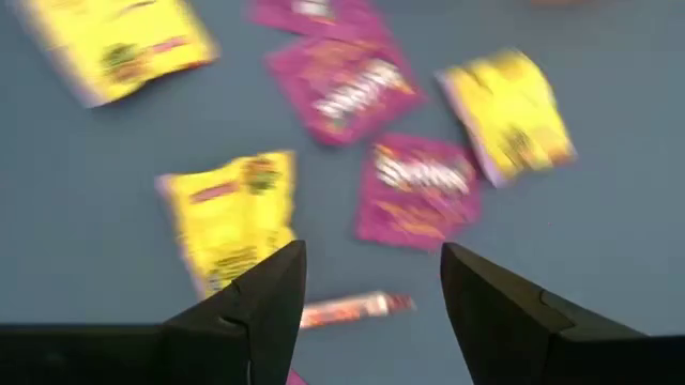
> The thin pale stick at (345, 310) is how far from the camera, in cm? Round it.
The depth of the thin pale stick at (345, 310) is 20 cm.
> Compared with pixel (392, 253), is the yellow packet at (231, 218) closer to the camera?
yes
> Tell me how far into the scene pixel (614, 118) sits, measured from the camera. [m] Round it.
The camera sees pixel (614, 118) at a depth of 0.27 m.
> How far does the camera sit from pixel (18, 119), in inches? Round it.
The depth of pixel (18, 119) is 8 in.
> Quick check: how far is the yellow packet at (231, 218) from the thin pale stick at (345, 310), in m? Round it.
distance from the yellow packet at (231, 218) to the thin pale stick at (345, 310) is roughly 0.08 m
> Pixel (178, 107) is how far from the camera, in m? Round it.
From the lens, pixel (178, 107) is about 0.21 m away.
